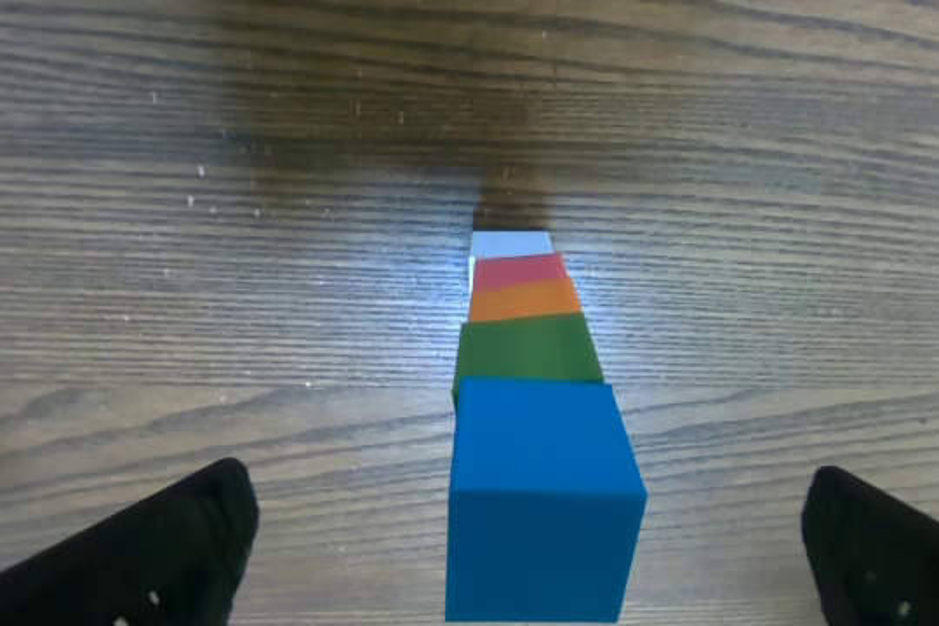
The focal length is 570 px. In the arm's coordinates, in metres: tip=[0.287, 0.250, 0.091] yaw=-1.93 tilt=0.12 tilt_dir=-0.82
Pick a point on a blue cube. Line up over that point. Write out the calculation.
Blue cube: pixel (546, 506)
Spot straight below the gripper: (527, 493)
Offset right in the picture ≈ 0.002 m
Offset up in the picture ≈ 0.011 m, after correcting for the viewing angle (in raw pixels, the point is below the landing spot)
Picture right, in the arm's axes = (cos(yaw), sin(yaw)) = (cos(-1.93), sin(-1.93)) = (-0.352, -0.936)
Picture up, in the arm's axes = (-sin(yaw), cos(yaw)) = (0.936, -0.352)
Move = offset right * picture right + offset up * picture up = 0.002 * (-0.352, -0.936) + 0.011 * (0.936, -0.352) = (0.010, -0.006) m
Target = tip + move = (0.287, 0.250) + (0.010, -0.006) = (0.297, 0.244) m
Length of the move = sqrt(0.010^2 + (-0.006)^2) = 0.012 m
Lined up already (within 0.02 m)? 0.012 < 0.02, so yes
